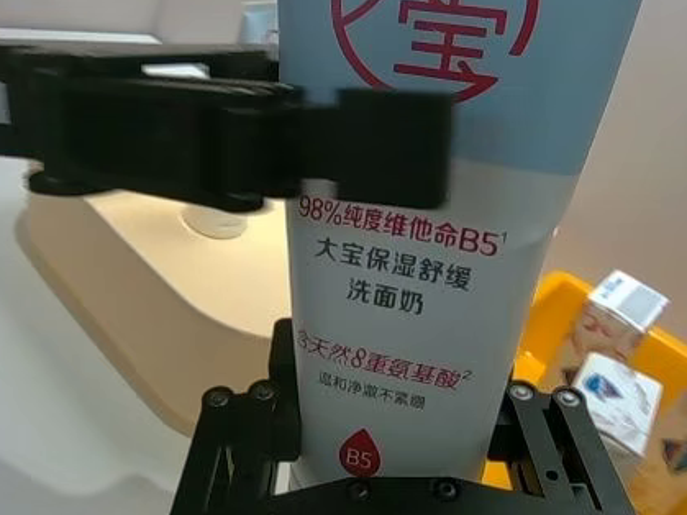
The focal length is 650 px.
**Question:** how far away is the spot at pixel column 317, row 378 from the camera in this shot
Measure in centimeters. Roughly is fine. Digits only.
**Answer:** 14

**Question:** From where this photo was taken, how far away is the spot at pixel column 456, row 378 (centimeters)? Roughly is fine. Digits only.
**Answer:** 13

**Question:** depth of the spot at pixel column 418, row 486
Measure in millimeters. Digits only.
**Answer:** 124

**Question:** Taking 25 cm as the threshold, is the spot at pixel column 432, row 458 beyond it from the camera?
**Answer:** No

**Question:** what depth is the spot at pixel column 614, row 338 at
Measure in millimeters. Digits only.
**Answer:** 356

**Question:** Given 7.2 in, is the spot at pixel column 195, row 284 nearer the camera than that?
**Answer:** No

